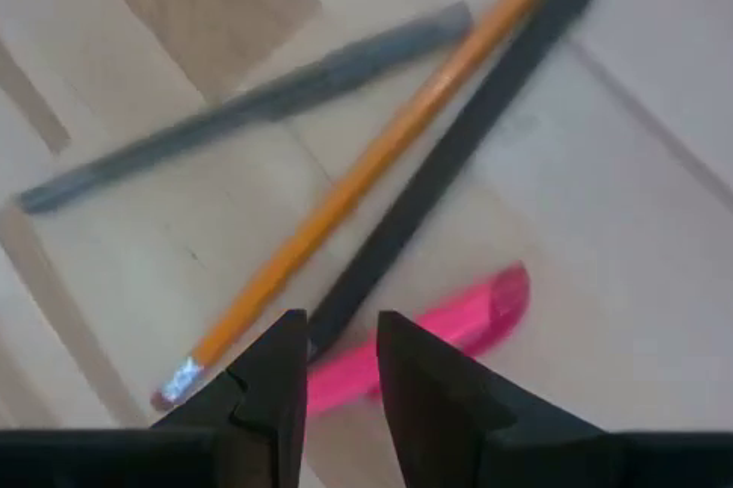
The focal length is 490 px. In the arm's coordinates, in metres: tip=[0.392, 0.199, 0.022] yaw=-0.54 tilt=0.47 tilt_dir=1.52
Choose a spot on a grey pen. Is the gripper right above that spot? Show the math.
Grey pen: at (251, 103)
Where the gripper would land: (355, 317)
Error right in the picture ~ -0.031 m
Error up in the picture ~ 0.064 m
Picture right, in the arm's axes = (cos(yaw), sin(yaw)) = (cos(-0.54), sin(-0.54)) = (0.858, -0.514)
Picture up, in the arm's axes = (-sin(yaw), cos(yaw)) = (0.514, 0.858)
Move = error right * picture right + error up * picture up = -0.031 * (0.858, -0.514) + 0.064 * (0.514, 0.858) = (0.006, 0.071) m
New position = tip + move = (0.392, 0.199) + (0.006, 0.071) = (0.398, 0.270) m
Distance to move = sqrt(0.006**2 + 0.071**2) = 0.071 m
Lined up (within 0.02 m)? 0.071 >= 0.02, so no
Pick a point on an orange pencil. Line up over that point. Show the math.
Orange pencil: at (374, 163)
Where the gripper would land: (355, 317)
Error right in the picture ~ 0.006 m
Error up in the picture ~ 0.043 m
Picture right, in the arm's axes = (cos(yaw), sin(yaw)) = (cos(-0.54), sin(-0.54)) = (0.858, -0.514)
Picture up, in the arm's axes = (-sin(yaw), cos(yaw)) = (0.514, 0.858)
Move = error right * picture right + error up * picture up = 0.006 * (0.858, -0.514) + 0.043 * (0.514, 0.858) = (0.027, 0.034) m
New position = tip + move = (0.392, 0.199) + (0.027, 0.034) = (0.419, 0.233) m
Distance to move = sqrt(0.027**2 + 0.034**2) = 0.043 m
Already lined up (within 0.02 m)? 0.043 >= 0.02, so no
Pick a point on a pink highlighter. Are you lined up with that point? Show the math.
Pink highlighter: at (458, 319)
Where the gripper would land: (355, 317)
Error right in the picture ~ 0.027 m
Error up in the picture ~ 0.000 m
Picture right, in the arm's axes = (cos(yaw), sin(yaw)) = (cos(-0.54), sin(-0.54)) = (0.858, -0.514)
Picture up, in the arm's axes = (-sin(yaw), cos(yaw)) = (0.514, 0.858)
Move = error right * picture right + error up * picture up = 0.027 * (0.858, -0.514) + 0.000 * (0.514, 0.858) = (0.023, -0.014) m
New position = tip + move = (0.392, 0.199) + (0.023, -0.014) = (0.415, 0.185) m
Distance to move = sqrt(0.023**2 + (-0.014)**2) = 0.027 m
Lined up (within 0.02 m)? 0.027 >= 0.02, so no
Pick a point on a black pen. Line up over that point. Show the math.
Black pen: at (443, 168)
Where the gripper would land: (355, 317)
Error right in the picture ~ 0.024 m
Error up in the picture ~ 0.040 m
Picture right, in the arm's axes = (cos(yaw), sin(yaw)) = (cos(-0.54), sin(-0.54)) = (0.858, -0.514)
Picture up, in the arm's axes = (-sin(yaw), cos(yaw)) = (0.514, 0.858)
Move = error right * picture right + error up * picture up = 0.024 * (0.858, -0.514) + 0.040 * (0.514, 0.858) = (0.041, 0.022) m
New position = tip + move = (0.392, 0.199) + (0.041, 0.022) = (0.433, 0.221) m
Distance to move = sqrt(0.041**2 + 0.022**2) = 0.047 m
Already lined up (within 0.02 m)? 0.047 >= 0.02, so no
